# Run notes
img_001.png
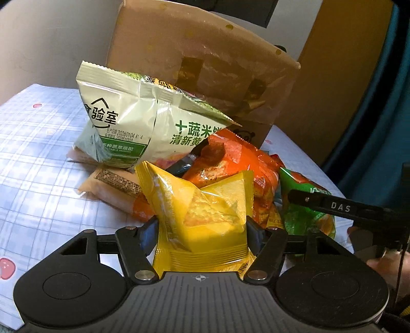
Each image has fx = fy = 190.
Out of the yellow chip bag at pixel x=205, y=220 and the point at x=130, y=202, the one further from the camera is the point at x=130, y=202.
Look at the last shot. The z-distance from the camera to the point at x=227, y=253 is 11.4 centimeters.
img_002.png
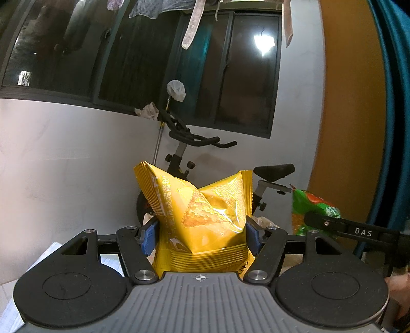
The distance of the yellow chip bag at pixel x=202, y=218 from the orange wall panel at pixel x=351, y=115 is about 77.0 centimeters.
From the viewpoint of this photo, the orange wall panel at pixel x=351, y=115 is 58.0 centimeters away.
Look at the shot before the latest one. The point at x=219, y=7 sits 113.3 centimeters from the camera.
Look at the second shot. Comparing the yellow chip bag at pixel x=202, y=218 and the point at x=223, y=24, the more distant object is the point at x=223, y=24.
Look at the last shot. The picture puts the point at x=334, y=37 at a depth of 54.4 centimeters.
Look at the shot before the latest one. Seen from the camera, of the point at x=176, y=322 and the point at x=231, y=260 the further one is the point at x=231, y=260.
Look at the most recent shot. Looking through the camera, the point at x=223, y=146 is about 141.5 centimeters away.
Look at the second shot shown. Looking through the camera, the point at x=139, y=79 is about 143.0 centimeters away.
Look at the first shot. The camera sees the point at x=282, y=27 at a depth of 100.5 centimeters.
